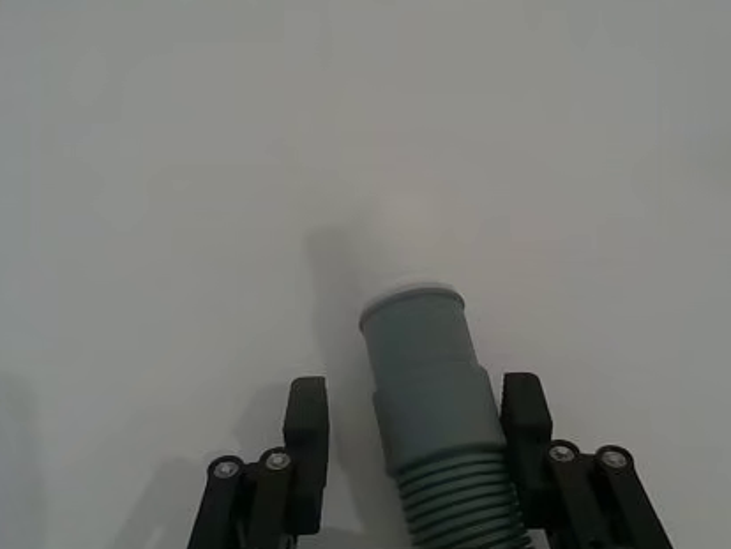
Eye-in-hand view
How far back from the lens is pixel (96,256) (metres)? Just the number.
0.202
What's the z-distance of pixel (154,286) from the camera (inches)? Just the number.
7.8
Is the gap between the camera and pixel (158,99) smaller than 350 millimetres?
Yep.
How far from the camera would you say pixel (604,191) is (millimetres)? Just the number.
231
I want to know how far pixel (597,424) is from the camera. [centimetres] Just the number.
18.6
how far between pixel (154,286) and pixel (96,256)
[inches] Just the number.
0.8
